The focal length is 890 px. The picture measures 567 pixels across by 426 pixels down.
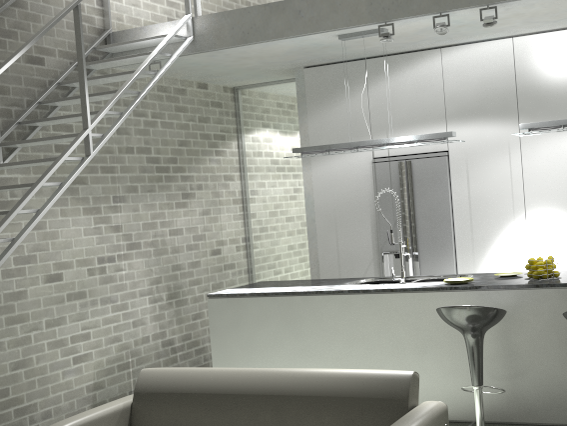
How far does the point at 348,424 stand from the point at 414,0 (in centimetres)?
343

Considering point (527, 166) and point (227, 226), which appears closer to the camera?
point (527, 166)

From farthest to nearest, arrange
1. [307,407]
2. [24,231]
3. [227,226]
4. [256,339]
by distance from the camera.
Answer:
[227,226] > [256,339] > [24,231] > [307,407]

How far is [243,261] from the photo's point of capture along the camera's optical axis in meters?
9.88

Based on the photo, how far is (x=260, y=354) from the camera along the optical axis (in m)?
7.00

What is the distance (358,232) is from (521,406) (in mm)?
2967

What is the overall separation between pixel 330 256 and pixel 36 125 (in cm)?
314

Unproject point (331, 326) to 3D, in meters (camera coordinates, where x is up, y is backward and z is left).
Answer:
(-0.86, -6.69, -0.37)

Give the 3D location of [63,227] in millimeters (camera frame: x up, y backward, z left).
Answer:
(-120, -7396, 1803)

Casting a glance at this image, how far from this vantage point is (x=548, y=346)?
5.93 meters

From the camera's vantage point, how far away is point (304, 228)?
378 inches

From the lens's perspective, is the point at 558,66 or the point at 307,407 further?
the point at 558,66

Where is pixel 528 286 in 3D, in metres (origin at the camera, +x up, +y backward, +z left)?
(-0.50, -5.98, -1.68)

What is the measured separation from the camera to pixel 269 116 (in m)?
9.75

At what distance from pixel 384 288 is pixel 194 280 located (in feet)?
9.91

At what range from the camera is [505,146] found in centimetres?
790

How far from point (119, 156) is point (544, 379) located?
13.9 feet

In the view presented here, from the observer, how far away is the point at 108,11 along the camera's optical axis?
7.99 metres

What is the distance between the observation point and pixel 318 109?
8.75m

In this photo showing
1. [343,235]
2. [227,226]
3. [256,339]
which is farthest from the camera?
[227,226]

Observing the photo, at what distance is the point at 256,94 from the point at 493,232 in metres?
3.24

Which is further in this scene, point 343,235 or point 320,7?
point 343,235

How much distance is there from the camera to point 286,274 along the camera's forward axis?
9.74 m
